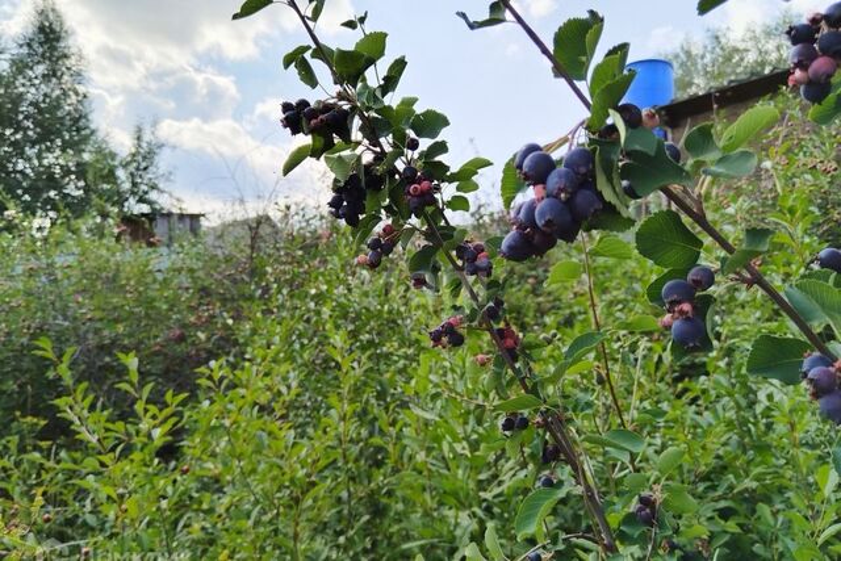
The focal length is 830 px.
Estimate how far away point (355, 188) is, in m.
0.53
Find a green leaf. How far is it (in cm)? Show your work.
Pixel: (653, 171)
Edge pixels: (619, 170), (690, 176)
Size in pixels = √((690 - 619)² + (176 - 170)²) = 71 px
Physical size ≈ 3.6 cm
Depth = focal length × physical size / size in pixels = 830 × 3.6 / 71 = 42.1 cm
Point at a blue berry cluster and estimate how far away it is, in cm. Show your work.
Pixel: (686, 306)
Edge pixels: (681, 344), (694, 267)
Size in pixels = √((694 - 681)² + (344 - 267)²) = 78 px
Physical size ≈ 4.2 cm
Depth = focal length × physical size / size in pixels = 830 × 4.2 / 78 = 44.7 cm
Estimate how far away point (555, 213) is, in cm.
42.4
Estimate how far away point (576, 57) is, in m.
0.45
